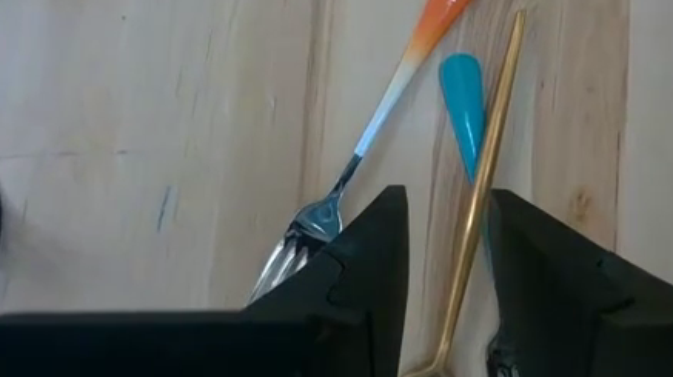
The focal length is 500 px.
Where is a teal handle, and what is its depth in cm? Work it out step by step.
Pixel: (462, 108)
Endpoints: (456, 52), (478, 161)
Size in the image = sqrt((478 - 456)^2 + (161 - 52)^2) = 111 px
Actual size ≈ 4.8 cm
Distance = focal length * actual size / size in the image = 500 * 4.8 / 111 = 21.6 cm
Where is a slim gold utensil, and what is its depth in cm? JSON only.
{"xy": [493, 133], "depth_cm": 21.6}
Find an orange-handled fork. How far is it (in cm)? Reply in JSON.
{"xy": [436, 13], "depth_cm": 22.0}
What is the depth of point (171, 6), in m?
0.210
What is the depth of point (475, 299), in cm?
21.3
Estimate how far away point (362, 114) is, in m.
0.214
